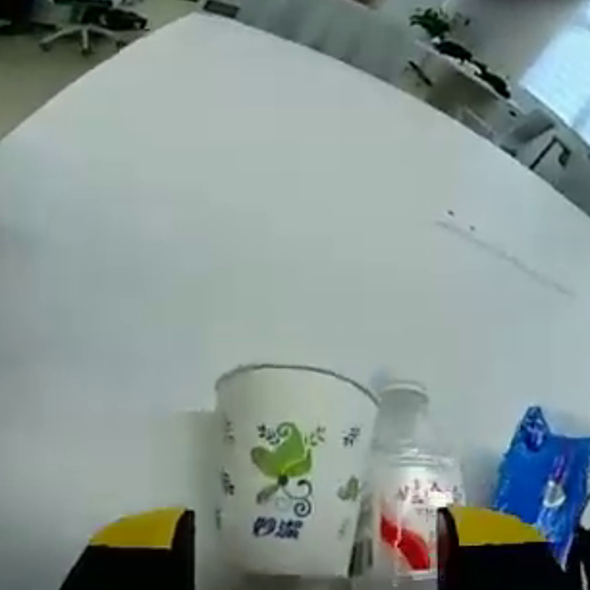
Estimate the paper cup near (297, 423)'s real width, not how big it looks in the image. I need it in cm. Around 5.5cm across.
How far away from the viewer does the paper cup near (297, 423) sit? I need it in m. Its depth is about 0.147m.
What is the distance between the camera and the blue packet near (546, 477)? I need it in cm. Maybe 22.8cm.
